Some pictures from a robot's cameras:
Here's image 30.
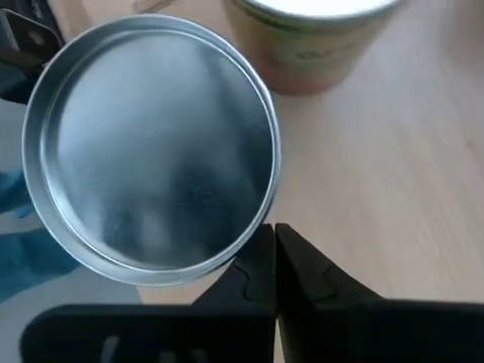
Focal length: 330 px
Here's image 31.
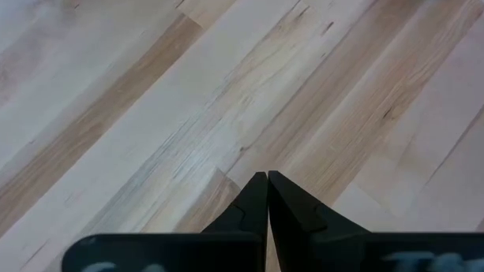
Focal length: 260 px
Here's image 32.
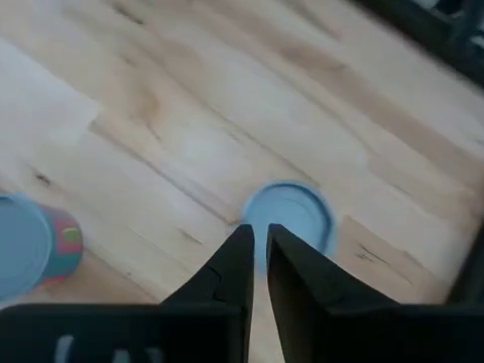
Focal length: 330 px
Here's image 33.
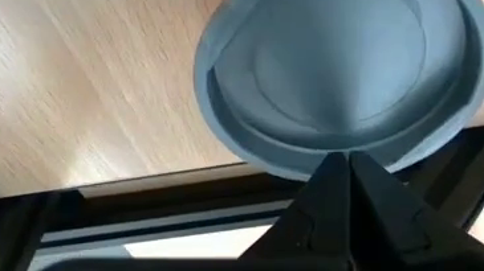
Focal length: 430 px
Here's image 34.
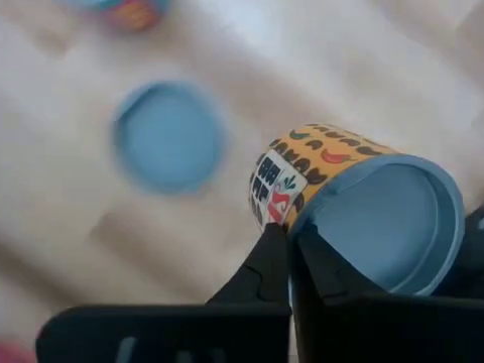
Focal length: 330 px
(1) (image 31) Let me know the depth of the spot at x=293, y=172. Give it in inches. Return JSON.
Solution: {"estimate_in": 7.8}
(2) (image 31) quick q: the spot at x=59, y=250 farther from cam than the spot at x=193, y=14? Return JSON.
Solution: {"estimate": false}
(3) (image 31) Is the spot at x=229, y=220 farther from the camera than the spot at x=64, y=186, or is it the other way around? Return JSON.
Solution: {"estimate": "spot at x=64, y=186"}
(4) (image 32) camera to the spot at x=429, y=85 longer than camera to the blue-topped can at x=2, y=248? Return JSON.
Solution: {"estimate": true}
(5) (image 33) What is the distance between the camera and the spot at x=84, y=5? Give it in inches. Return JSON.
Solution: {"estimate_in": 4.7}
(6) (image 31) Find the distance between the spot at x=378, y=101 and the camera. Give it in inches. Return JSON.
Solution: {"estimate_in": 8.3}
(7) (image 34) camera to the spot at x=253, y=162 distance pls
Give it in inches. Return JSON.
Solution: {"estimate_in": 8.7}
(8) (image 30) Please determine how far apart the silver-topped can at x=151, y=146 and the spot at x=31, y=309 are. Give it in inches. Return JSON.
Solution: {"estimate_in": 51.6}
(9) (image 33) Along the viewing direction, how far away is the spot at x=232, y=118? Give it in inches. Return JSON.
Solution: {"estimate_in": 4.9}
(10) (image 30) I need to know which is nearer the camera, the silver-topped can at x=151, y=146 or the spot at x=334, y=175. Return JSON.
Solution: {"estimate": "silver-topped can at x=151, y=146"}
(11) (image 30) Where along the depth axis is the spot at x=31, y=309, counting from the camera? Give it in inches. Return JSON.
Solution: {"estimate_in": 44.0}
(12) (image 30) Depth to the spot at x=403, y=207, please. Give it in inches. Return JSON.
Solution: {"estimate_in": 8.3}
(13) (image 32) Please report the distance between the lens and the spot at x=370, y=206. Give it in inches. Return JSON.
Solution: {"estimate_in": 11.2}
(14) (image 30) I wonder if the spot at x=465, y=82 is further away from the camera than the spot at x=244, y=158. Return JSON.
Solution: {"estimate": true}
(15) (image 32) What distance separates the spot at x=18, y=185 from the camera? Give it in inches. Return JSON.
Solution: {"estimate_in": 9.4}
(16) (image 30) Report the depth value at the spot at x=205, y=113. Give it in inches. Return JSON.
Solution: {"estimate_in": 4.4}
